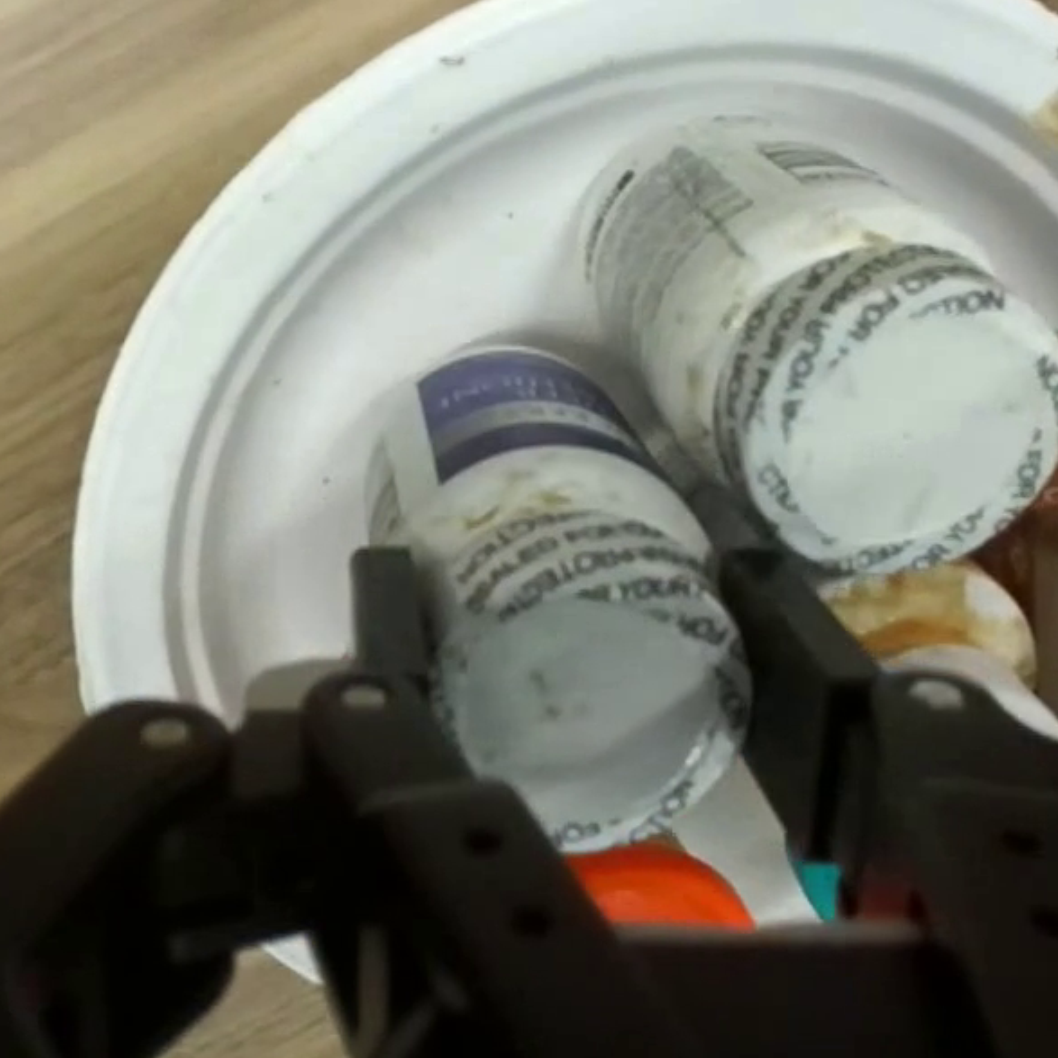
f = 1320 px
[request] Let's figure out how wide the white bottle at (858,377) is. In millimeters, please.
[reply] roughly 41 mm
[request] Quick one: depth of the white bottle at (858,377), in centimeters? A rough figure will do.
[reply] roughly 16 cm
